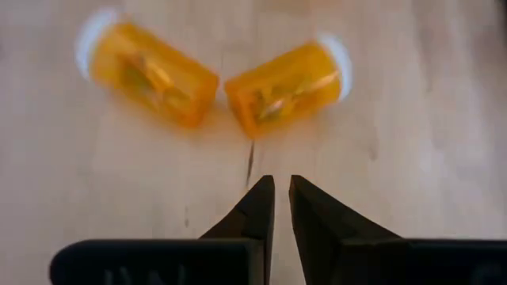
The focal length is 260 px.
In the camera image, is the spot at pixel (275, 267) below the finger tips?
Yes.
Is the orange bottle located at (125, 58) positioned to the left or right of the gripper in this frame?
From what I can see, left.
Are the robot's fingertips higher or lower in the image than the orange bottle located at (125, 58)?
The robot's fingertips are lower in the image.
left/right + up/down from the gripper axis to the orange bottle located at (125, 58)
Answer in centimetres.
It's 8.2 centimetres to the left and 5.2 centimetres up.
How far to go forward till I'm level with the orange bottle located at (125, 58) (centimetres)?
Around 5.1 centimetres to go.
